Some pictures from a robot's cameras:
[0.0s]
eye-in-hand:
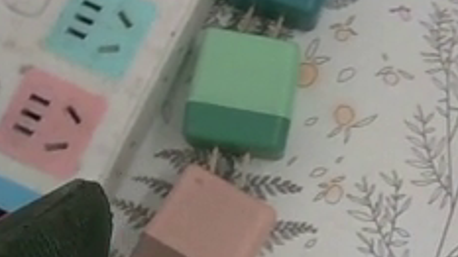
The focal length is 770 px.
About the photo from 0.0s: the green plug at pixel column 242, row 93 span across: 1.6 inches
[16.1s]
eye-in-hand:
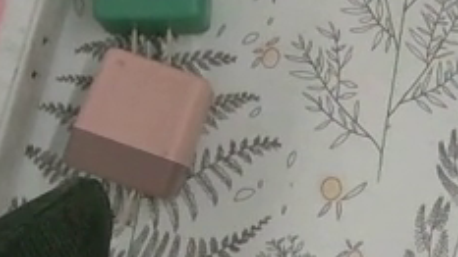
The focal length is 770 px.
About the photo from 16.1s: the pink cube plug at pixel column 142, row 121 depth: 10.7 inches
